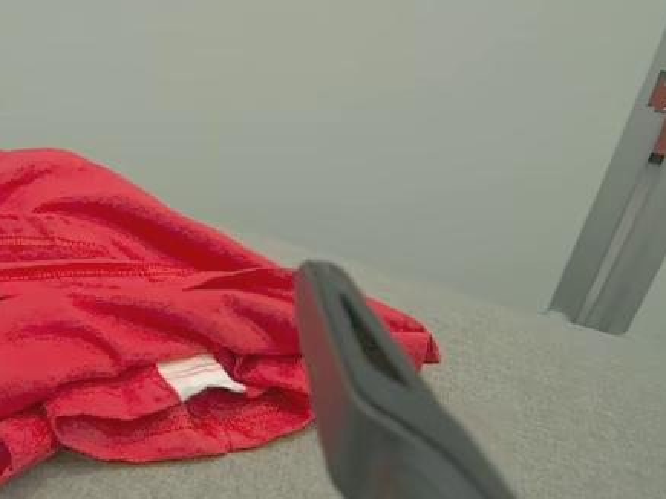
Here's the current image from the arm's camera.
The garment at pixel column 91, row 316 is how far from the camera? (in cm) Approx. 31.3 centimeters
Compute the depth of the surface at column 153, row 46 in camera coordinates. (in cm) Approx. 82.1 centimeters
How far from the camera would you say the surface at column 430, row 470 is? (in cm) Approx. 7.8 centimeters
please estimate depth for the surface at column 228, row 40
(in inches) Approx. 32.1 inches
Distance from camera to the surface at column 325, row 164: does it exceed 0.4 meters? Yep
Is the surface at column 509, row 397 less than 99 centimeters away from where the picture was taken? Yep
